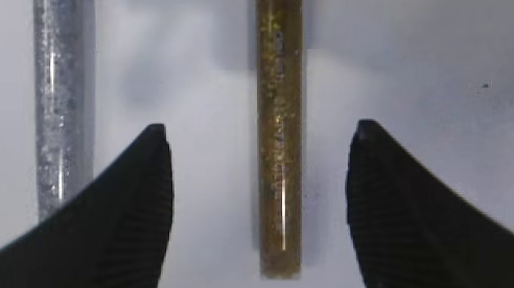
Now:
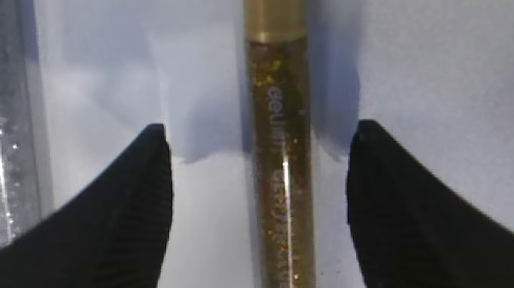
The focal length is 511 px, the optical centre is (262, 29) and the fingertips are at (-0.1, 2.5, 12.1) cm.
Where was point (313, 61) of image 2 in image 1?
[306, 14]
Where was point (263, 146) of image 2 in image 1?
[266, 78]
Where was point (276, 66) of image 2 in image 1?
[279, 14]
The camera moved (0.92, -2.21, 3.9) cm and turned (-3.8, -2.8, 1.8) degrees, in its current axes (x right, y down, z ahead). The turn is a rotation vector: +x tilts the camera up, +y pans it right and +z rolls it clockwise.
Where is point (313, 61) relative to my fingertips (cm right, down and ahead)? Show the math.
Match in image 1: (306, 14)
Lens distortion: small
Without the rotation = (306, 14) rotated by (3.8, 2.8, -1.8) degrees = (330, -22)
Shift in y = -22 - 61 = -83 px
Pixels from centre = -22 - 29 = -51 px
Depth = (focal length × move down - pixels from centre × move ahead) / shift = (511 × (-2.21) - (-51) × 3.9) / (-83) = (-1129.31 - (-198.9)) / (-83) = -930.41 / (-83) = 11.2 cm
Right of the camera = (x - centre x) × depth / focal length = (313 - 262) × 11.2 / 511 = 1.1 cm
Down from the camera = (y - centre y) × depth / focal length = (61 - 29) × 11.2 / 511 = 0.7 cm
From the fingertips = (right, down, depth) - fingertips = (1.1, 0.7, 11.2) - (-0.1, 2.5, 12.1) = (1.2, -1.8, -0.9) cm
Would closing now pinch that exact spot? no
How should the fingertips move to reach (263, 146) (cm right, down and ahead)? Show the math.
Match in image 1: (266, 78)
Lens distortion: small
Without the rotation = (266, 78) rotated by (3.8, 2.8, -1.8) degrees = (292, 43)
Shift in y = 43 - 146 = -103 px
Pixels from centre = 43 - 29 = 14 px
Depth = (focal length × move down - pixels from centre × move ahead) / shift = (511 × (-2.21) - 14 × 3.9) / (-103) = (-1129.31 - 54.6) / (-103) = -1183.91 / (-103) = 11.5 cm
Right of the camera = (x - centre x) × depth / focal length = (263 - 262) × 11.5 / 511 = 0.0 cm
Down from the camera = (y - centre y) × depth / focal length = (146 - 29) × 11.5 / 511 = 2.6 cm
From the fingertips = (right, down, depth) - fingertips = (0.0, 2.6, 11.5) - (-0.1, 2.5, 12.1) = (0.1, 0.1, -0.6) cm
Would closing now pinch that exact spot? yes
